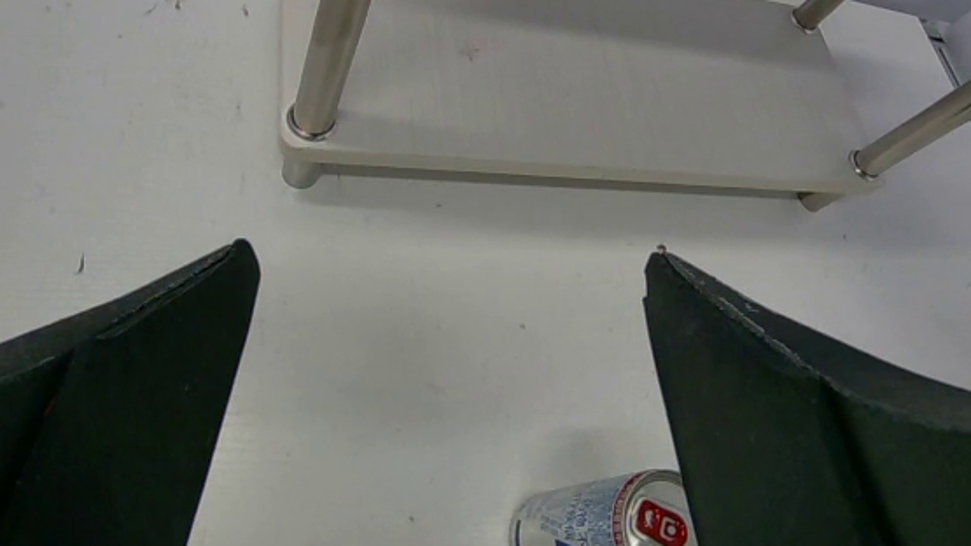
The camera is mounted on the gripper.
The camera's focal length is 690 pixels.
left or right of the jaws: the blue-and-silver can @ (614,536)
right
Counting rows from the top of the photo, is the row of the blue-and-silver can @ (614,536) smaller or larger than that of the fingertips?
larger
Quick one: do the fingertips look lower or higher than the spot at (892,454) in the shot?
higher
